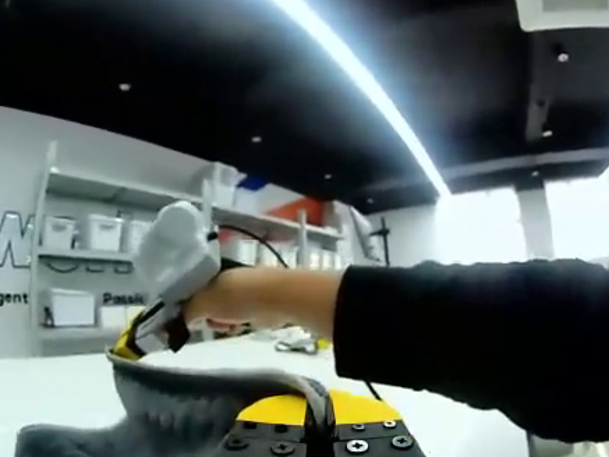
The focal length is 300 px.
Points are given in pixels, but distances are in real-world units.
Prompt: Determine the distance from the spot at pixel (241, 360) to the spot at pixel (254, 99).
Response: 2.53 meters.

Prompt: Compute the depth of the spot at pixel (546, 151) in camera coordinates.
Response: 3.61 meters.

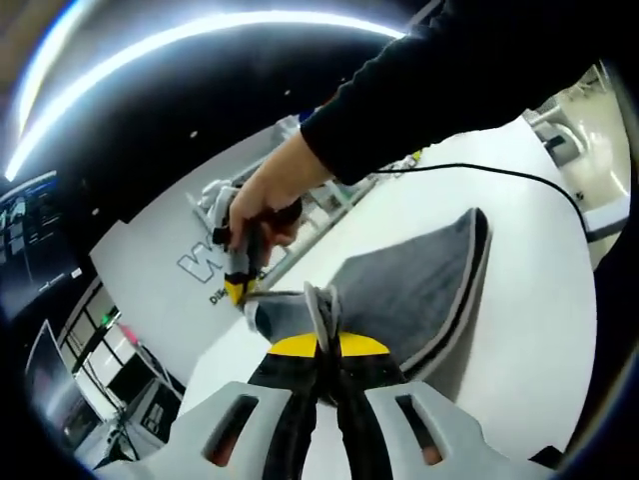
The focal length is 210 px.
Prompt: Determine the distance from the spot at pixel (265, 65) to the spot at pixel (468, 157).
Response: 2.78 meters.

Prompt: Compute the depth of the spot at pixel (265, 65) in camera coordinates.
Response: 1.98 meters.

